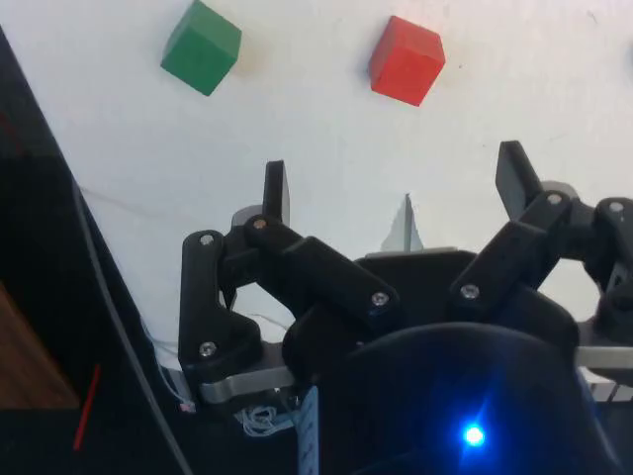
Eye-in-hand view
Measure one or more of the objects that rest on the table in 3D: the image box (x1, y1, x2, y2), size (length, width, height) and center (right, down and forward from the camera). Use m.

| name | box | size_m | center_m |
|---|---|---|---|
| red cube | [369, 16, 445, 106] | [0.052, 0.051, 0.049] | [0.079, -0.162, 0.547] |

